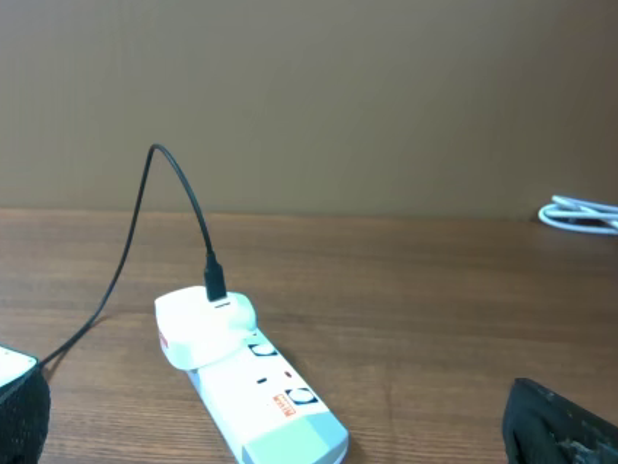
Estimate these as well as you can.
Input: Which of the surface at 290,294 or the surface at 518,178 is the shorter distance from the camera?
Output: surface at 290,294
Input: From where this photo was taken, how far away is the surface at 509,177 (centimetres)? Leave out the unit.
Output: 62.8
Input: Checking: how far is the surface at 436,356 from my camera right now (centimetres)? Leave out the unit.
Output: 39.4
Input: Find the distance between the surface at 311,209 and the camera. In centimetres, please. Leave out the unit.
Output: 65.0
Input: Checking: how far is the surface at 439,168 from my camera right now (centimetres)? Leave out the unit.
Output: 62.3
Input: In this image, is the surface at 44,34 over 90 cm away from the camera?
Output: nope
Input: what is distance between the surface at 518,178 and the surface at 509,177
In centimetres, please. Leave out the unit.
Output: 1.1
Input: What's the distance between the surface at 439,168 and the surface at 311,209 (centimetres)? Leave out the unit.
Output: 17.5
